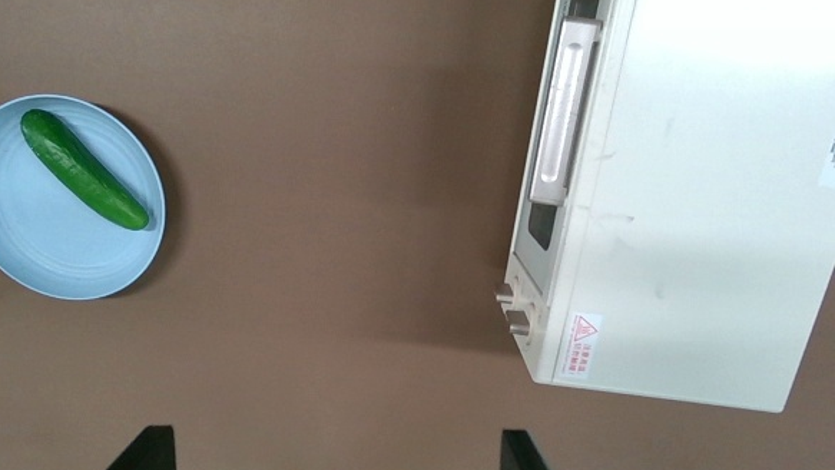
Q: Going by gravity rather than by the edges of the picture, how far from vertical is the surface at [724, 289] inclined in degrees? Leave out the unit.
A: 90
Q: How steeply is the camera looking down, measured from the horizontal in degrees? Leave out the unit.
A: 75
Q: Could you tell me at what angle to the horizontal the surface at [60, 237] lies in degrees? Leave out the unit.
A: 1
